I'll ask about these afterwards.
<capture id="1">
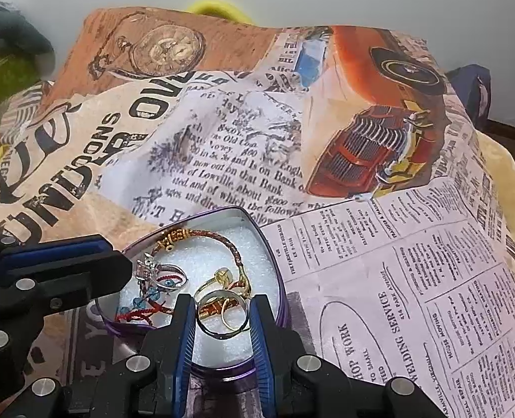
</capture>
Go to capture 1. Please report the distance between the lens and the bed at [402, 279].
174 mm

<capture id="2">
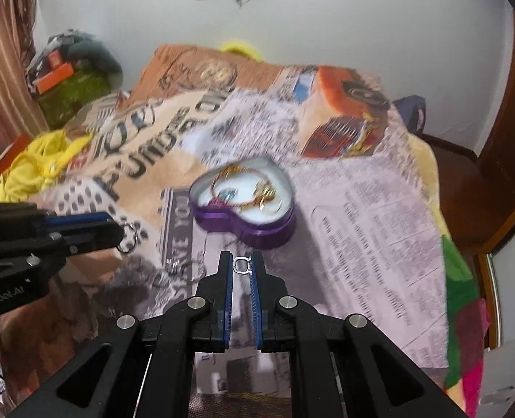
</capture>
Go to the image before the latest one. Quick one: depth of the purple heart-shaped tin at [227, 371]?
118 mm

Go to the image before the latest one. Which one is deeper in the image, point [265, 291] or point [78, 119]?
point [78, 119]

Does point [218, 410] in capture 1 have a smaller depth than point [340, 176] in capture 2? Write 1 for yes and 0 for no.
1

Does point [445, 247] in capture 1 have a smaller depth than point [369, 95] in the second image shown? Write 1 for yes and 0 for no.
1

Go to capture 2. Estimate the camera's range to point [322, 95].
520 mm

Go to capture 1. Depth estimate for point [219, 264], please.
167 mm

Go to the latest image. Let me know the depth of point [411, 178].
279 mm

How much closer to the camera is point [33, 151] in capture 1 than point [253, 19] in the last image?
691 mm

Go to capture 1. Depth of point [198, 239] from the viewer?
180 mm

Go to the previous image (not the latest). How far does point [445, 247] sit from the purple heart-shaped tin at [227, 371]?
166 mm

